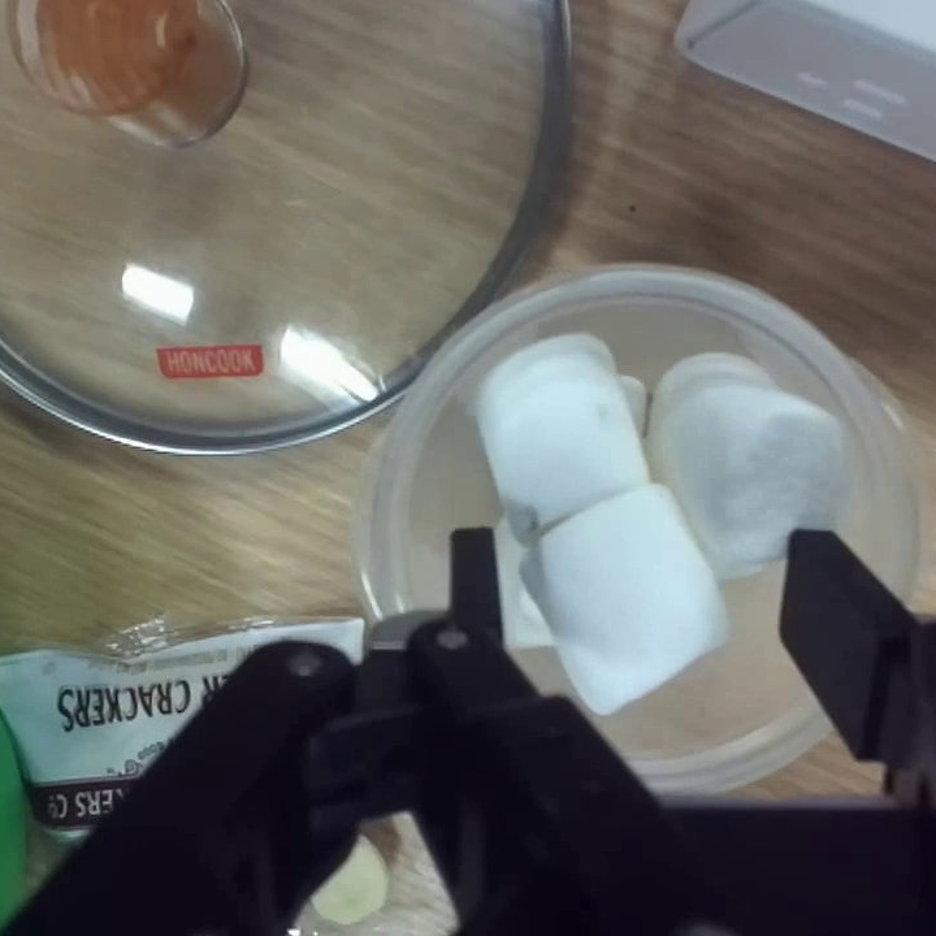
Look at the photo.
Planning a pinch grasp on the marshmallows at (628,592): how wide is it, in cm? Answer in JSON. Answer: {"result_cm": 2.8}
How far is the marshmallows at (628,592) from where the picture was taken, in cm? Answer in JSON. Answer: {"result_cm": 15.3}
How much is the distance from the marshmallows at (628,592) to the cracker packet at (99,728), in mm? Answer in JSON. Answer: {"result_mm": 151}
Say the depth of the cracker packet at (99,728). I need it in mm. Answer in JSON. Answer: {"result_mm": 237}
